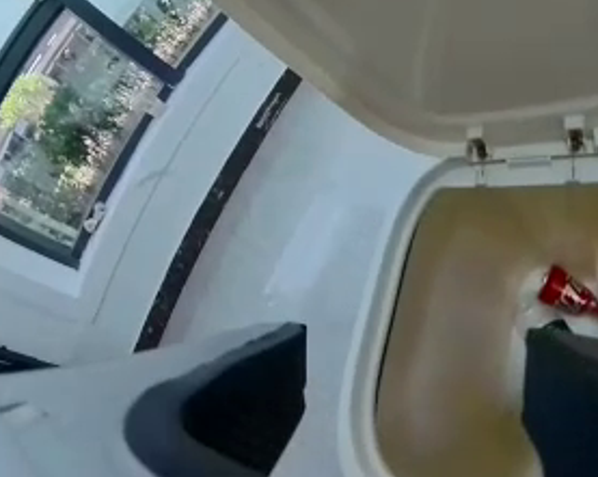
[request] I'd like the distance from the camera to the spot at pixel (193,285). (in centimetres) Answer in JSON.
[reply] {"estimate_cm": 142.5}
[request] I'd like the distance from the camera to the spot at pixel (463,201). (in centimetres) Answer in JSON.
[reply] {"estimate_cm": 22.2}
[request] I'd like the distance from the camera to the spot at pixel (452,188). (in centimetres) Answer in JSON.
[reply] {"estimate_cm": 21.6}
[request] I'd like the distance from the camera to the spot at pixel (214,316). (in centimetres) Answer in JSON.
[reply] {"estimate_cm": 127.5}
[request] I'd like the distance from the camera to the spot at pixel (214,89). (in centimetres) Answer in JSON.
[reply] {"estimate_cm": 127.8}
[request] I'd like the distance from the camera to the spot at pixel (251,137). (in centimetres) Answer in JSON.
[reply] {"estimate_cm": 141.2}
